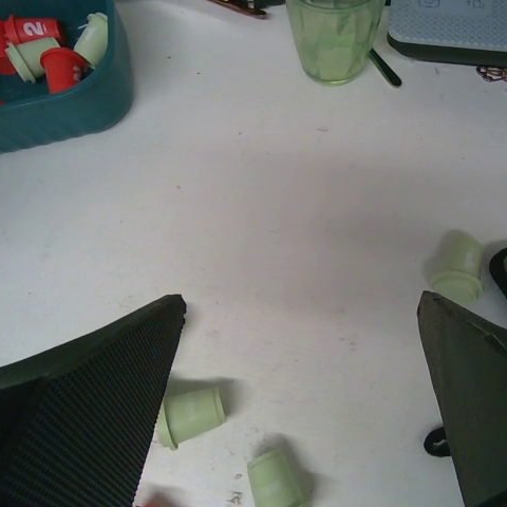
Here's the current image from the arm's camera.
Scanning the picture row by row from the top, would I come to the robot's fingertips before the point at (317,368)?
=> Yes
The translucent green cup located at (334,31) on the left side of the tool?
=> No
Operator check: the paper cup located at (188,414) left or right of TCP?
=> Left
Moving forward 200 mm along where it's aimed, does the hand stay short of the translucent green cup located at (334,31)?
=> Yes
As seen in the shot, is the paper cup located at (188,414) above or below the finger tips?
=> Below
